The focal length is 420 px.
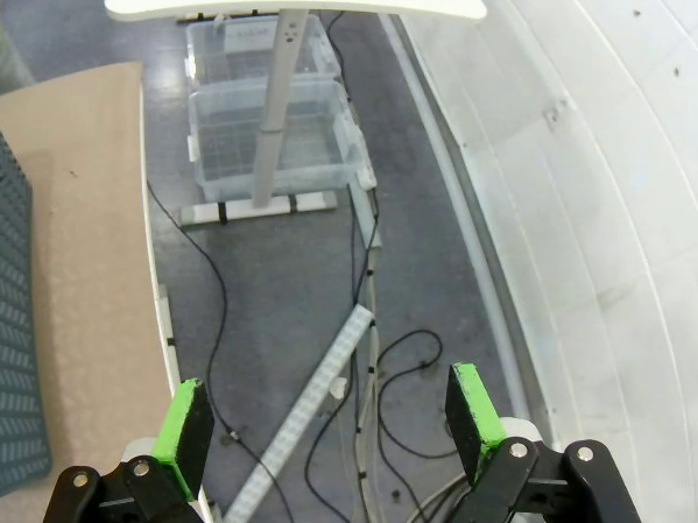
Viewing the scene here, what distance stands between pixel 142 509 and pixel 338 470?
1.166 meters

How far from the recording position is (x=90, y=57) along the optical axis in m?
1.394

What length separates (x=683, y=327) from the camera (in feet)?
2.491

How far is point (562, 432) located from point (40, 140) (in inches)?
58.06

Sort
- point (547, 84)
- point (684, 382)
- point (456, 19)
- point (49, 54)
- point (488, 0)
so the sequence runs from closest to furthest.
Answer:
point (456, 19), point (684, 382), point (547, 84), point (488, 0), point (49, 54)

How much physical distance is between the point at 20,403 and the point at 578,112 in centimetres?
124.0

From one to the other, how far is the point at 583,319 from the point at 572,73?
684mm

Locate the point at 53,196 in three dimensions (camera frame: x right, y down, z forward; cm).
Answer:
(-27.8, -6.3, 33.0)

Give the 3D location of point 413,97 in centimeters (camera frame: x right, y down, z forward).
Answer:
(26.5, -68.4, 166.6)

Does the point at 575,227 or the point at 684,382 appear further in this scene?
the point at 575,227

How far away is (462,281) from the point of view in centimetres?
141.1

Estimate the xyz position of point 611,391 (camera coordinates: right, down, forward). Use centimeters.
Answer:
(73.1, 35.8, 98.8)

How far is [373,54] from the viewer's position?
1712 mm

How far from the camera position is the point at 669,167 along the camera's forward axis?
74.9cm

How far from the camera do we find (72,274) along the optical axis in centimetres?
31.3

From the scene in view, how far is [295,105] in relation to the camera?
1.462 metres

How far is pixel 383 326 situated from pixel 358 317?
0.318 ft

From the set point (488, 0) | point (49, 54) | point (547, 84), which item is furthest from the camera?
point (49, 54)

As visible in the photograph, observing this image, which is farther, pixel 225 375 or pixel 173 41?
pixel 173 41

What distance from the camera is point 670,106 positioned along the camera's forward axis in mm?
706

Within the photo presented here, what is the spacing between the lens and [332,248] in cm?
134.3

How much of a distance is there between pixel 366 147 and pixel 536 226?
0.669 meters

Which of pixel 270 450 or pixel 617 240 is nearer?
pixel 617 240
